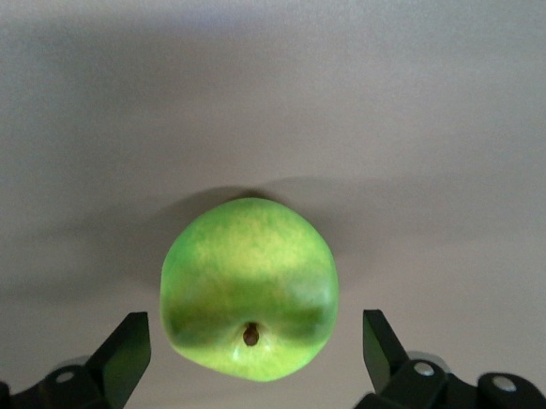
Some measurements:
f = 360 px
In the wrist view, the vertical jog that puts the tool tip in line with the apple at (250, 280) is 2.5 cm up.
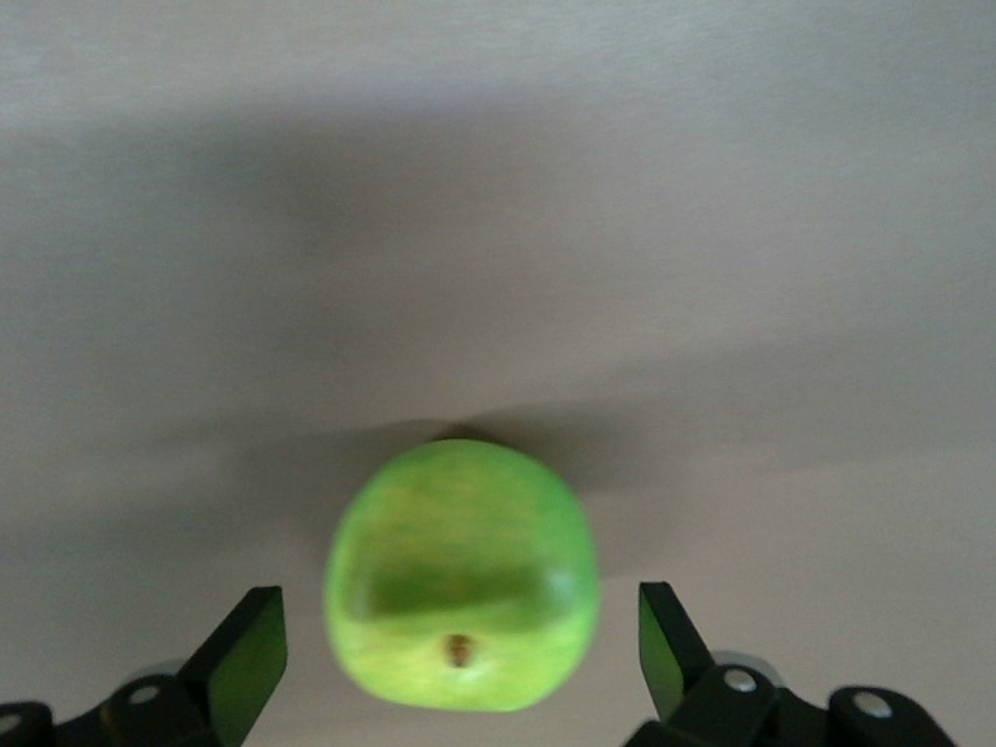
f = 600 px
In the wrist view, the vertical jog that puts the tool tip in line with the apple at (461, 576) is 0.9 cm up.
